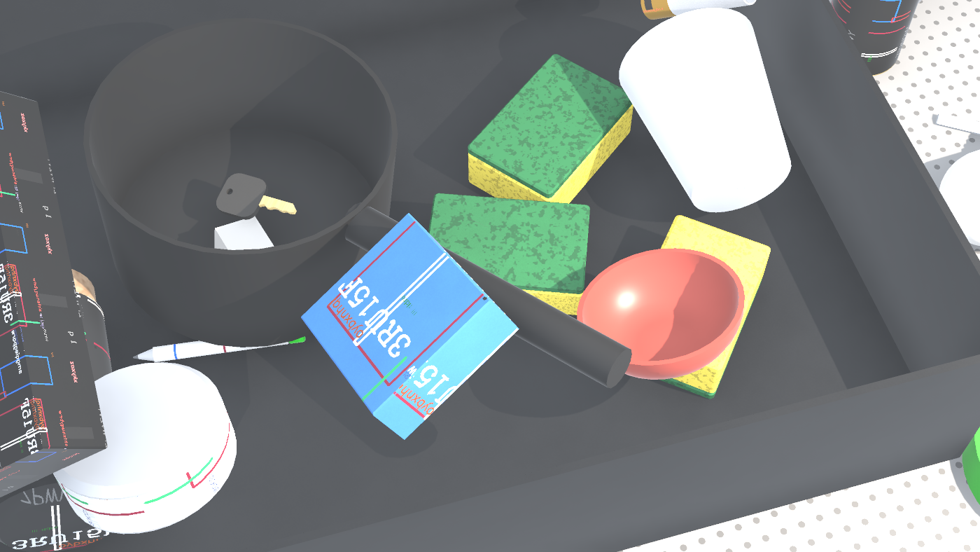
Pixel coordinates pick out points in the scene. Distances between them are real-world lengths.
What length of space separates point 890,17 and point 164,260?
1.551 ft

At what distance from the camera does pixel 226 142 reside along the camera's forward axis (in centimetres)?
85.3

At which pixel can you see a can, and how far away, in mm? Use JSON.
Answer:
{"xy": [152, 450], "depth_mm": 630}

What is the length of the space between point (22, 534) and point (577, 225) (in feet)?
1.15

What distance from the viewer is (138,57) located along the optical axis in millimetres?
770

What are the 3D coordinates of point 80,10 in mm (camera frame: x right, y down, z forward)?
(-252, -164, 833)

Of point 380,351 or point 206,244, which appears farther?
point 206,244

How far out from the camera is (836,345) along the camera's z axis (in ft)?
2.59

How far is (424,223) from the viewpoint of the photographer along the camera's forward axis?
0.84 meters

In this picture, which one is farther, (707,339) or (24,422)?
(707,339)

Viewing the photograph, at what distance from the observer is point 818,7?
78.4 centimetres

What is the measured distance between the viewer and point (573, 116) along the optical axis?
83.6cm

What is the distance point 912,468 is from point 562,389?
198 millimetres

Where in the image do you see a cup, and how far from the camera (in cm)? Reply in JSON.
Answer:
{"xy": [709, 107], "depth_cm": 76.4}

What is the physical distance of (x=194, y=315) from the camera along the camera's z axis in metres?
0.75

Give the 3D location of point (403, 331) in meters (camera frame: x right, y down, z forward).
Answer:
(-0.041, 0.027, 0.648)

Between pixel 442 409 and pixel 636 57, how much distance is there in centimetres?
23.5

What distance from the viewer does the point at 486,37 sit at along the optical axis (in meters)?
0.92

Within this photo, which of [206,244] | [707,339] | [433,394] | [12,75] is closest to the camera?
[433,394]
